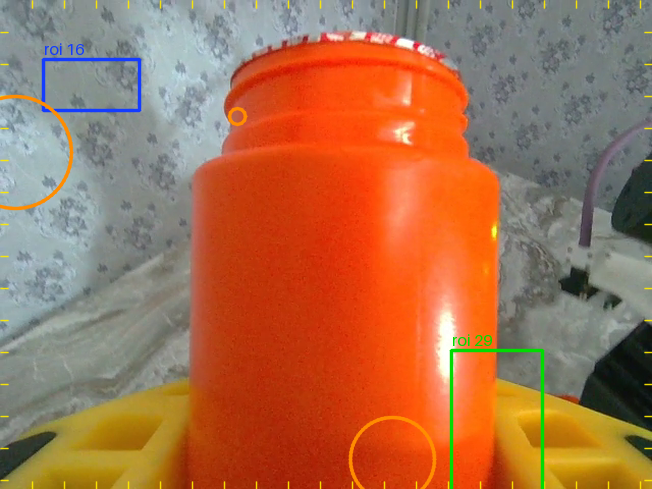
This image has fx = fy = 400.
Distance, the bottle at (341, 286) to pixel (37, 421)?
45.8cm
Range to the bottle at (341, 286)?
5.1cm
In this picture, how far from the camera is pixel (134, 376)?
40.6cm
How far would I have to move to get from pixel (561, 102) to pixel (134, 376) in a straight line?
68.6cm
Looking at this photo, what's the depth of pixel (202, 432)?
6.0cm
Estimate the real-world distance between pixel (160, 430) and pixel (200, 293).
2.4cm
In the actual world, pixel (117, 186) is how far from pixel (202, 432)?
47.3cm
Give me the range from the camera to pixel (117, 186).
46.3cm
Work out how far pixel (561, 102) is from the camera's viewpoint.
60.5cm
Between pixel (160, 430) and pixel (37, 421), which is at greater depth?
pixel (37, 421)
